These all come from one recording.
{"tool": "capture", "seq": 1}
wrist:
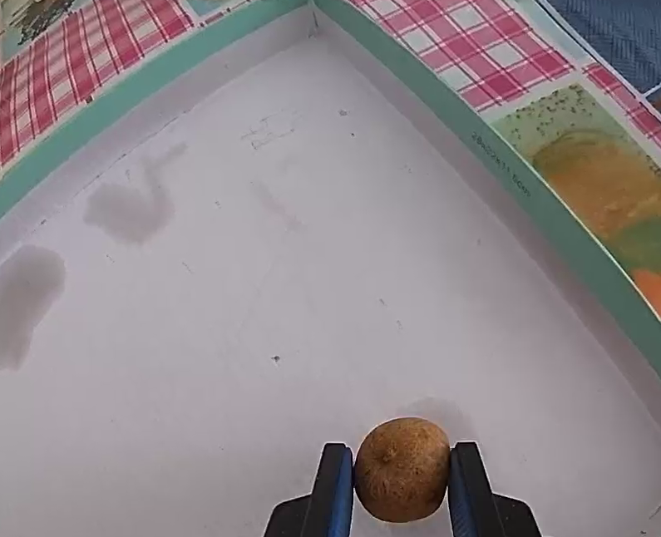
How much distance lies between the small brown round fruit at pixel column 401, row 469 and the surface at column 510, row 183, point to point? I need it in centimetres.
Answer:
Approx. 9.0 cm
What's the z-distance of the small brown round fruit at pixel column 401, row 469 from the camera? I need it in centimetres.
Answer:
Approx. 11.0 cm
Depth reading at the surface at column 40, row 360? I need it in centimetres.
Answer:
Approx. 17.7 cm
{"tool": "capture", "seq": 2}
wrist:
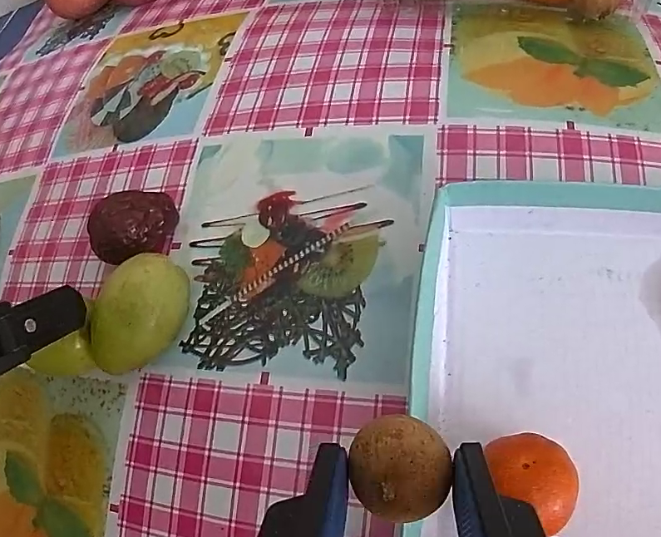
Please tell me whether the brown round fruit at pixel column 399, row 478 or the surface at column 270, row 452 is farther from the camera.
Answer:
The surface at column 270, row 452
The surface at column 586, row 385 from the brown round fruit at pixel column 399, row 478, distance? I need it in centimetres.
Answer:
Approx. 9.8 cm
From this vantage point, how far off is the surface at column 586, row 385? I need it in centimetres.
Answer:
Approx. 16.7 cm
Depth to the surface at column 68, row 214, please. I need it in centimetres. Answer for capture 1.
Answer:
Approx. 20.1 cm
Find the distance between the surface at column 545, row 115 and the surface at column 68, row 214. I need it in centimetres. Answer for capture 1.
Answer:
Approx. 20.0 cm
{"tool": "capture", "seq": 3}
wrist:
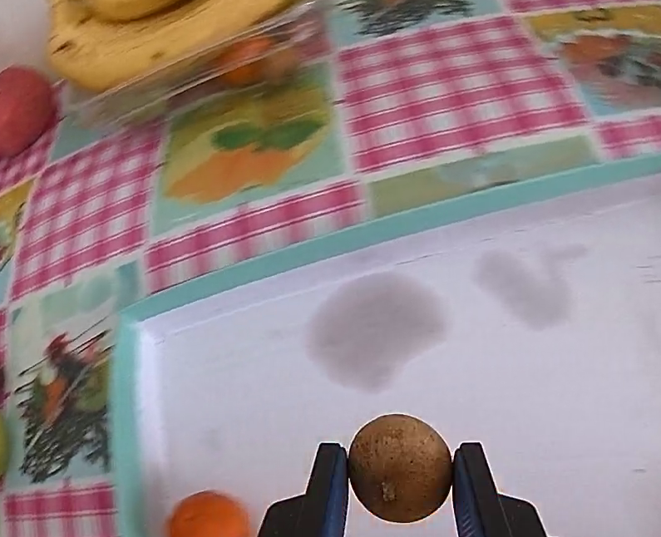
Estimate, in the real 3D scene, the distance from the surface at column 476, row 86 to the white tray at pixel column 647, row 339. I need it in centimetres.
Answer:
Approx. 16.4 cm
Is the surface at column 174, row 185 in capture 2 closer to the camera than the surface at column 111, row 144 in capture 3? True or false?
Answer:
True
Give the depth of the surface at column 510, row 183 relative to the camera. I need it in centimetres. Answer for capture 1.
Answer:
Approx. 14.7 cm
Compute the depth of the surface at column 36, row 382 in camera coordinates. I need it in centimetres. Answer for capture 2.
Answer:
Approx. 23.0 cm
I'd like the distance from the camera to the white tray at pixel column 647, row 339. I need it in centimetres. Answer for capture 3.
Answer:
Approx. 18.1 cm
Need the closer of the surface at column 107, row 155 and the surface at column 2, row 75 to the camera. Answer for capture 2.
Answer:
The surface at column 107, row 155
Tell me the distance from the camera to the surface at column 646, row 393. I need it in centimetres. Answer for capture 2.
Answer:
Approx. 15.9 cm
